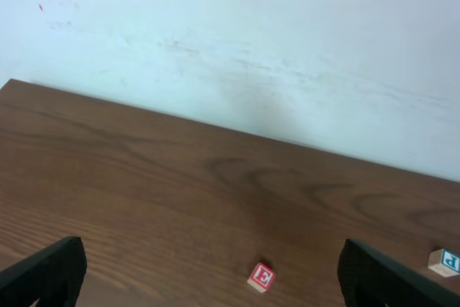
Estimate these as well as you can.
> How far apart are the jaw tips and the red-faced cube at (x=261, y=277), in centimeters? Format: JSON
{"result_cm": 36.7}
